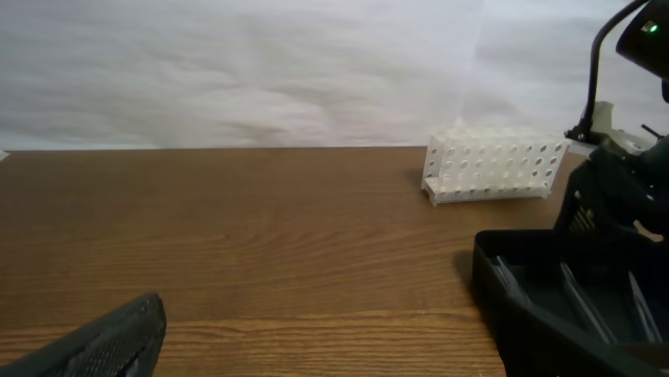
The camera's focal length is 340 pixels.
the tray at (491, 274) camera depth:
0.301m
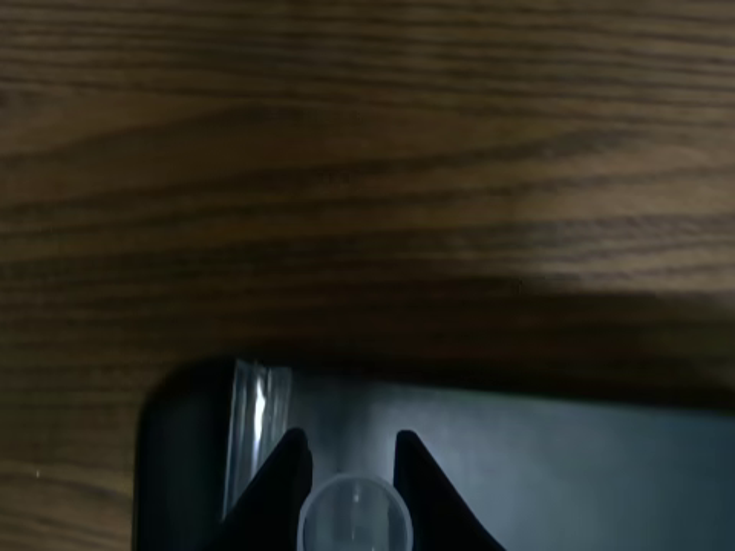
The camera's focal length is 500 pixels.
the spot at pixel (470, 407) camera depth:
0.151m
